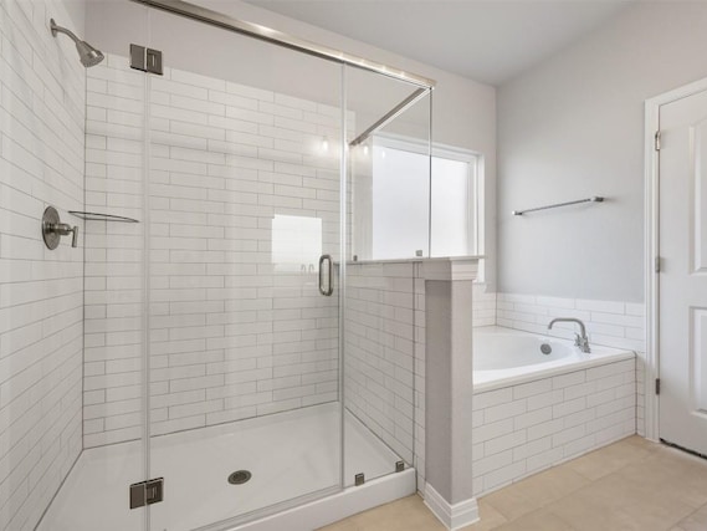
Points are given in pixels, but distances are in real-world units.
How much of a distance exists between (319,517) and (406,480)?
16.9 inches

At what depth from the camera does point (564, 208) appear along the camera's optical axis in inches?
101

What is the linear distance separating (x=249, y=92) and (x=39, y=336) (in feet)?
5.16

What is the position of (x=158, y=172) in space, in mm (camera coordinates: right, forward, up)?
(-964, 1629, 458)

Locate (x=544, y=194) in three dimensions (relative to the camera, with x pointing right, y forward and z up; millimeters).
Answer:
(1500, 2711, 557)

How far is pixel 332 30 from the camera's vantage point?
7.85ft

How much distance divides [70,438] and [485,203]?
320cm

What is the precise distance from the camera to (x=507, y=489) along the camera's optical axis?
1608mm

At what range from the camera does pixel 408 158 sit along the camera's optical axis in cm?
237

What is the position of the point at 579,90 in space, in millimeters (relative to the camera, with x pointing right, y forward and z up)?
(1631, 2500, 1268)

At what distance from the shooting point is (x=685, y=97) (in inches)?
78.1

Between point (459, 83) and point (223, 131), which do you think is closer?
point (223, 131)

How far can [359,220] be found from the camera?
6.93 feet

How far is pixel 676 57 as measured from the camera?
203 cm

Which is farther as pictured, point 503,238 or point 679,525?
point 503,238

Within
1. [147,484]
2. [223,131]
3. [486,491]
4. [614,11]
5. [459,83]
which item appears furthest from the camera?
[459,83]

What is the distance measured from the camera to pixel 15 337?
108 cm

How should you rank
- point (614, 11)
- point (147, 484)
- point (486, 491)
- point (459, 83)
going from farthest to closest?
point (459, 83), point (614, 11), point (486, 491), point (147, 484)

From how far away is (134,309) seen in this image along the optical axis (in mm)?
1620

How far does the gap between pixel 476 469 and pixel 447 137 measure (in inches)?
95.6

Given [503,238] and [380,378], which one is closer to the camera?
[380,378]

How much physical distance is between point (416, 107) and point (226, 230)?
1.41 metres

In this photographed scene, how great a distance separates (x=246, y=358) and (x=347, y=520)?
951mm
